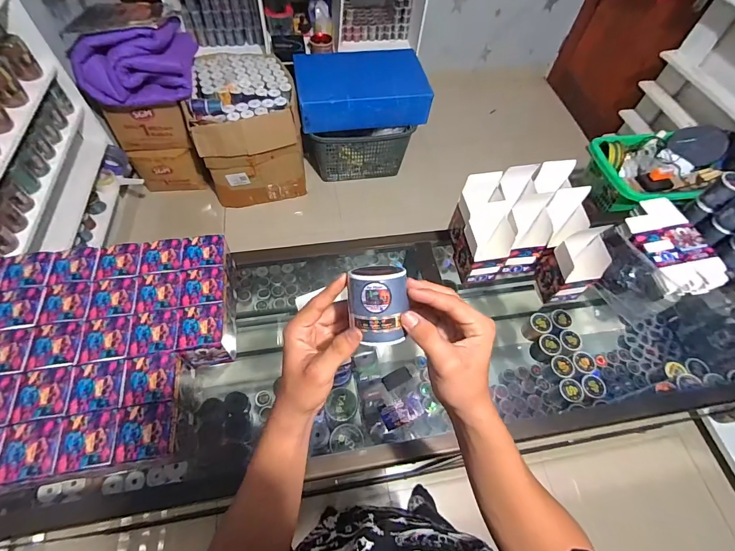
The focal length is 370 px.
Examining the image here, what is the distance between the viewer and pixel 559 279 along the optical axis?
2.215ft

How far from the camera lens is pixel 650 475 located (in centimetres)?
158.3

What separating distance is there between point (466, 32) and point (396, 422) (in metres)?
2.57

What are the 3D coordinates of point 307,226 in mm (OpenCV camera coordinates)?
(-357, -291, 2187)

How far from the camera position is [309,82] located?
68.01 inches

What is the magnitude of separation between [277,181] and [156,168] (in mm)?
615

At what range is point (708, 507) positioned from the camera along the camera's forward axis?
1.43 meters

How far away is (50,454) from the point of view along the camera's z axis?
488mm

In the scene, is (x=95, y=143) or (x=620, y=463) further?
(x=620, y=463)

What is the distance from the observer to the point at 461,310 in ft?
1.12

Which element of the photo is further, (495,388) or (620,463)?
(620,463)

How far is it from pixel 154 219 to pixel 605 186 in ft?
7.00

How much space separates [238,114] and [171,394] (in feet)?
4.47

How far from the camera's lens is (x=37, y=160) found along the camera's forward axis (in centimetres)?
122.2

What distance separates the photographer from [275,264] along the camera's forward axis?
1.40 m

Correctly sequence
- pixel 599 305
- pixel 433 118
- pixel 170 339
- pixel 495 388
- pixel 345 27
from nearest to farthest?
pixel 170 339
pixel 495 388
pixel 599 305
pixel 345 27
pixel 433 118

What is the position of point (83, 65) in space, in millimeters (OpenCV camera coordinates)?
(-1049, -777, 1357)

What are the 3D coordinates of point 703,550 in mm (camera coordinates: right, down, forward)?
(1324, 1086, 1449)

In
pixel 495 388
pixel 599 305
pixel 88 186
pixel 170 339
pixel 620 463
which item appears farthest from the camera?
pixel 620 463

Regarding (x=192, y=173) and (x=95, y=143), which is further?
(x=192, y=173)

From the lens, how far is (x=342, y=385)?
86.3 centimetres

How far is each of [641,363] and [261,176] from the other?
5.718ft

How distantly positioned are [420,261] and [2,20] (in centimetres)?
147.9
